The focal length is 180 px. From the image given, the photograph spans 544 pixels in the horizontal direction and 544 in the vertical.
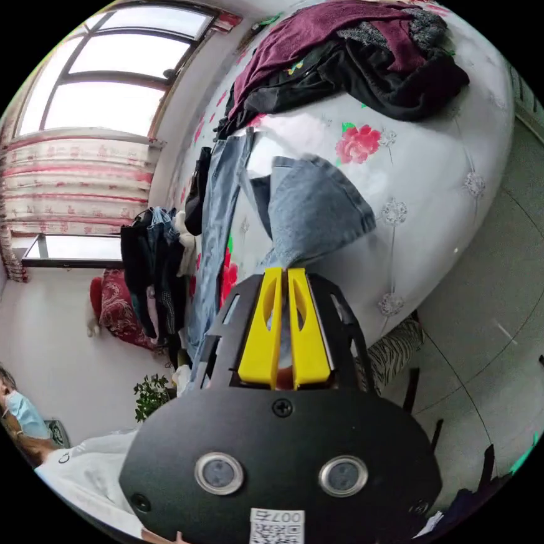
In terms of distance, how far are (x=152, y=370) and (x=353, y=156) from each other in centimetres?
203.8

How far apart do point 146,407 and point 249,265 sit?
1.420m

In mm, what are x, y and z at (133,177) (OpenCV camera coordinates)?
(-1330, -896, 1221)

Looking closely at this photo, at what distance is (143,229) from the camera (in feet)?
2.107

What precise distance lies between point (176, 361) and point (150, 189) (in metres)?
1.605

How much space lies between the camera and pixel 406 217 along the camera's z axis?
170mm

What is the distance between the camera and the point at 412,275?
169 millimetres

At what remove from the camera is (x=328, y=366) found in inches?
2.39

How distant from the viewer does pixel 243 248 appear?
17.12 inches

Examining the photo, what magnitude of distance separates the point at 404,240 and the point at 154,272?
94.9 centimetres

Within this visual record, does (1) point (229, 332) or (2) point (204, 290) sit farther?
(2) point (204, 290)

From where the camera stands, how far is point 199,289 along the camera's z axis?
71.1 cm

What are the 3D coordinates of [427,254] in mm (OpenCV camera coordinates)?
(180, -20, 154)

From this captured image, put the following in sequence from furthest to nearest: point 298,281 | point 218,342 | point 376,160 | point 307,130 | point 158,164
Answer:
point 158,164 > point 307,130 > point 376,160 > point 298,281 > point 218,342

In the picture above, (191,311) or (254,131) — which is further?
(191,311)

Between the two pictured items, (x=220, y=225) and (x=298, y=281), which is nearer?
(x=298, y=281)

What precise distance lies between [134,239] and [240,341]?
2.733ft

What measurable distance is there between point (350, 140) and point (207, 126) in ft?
3.775

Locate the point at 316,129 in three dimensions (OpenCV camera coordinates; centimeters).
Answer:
(8.5, -27.7, 26.8)

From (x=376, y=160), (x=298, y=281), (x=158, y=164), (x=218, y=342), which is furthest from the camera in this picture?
(x=158, y=164)

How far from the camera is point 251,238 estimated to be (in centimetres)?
40.9

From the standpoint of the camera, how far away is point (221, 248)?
1.701ft

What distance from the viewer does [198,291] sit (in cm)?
71.8
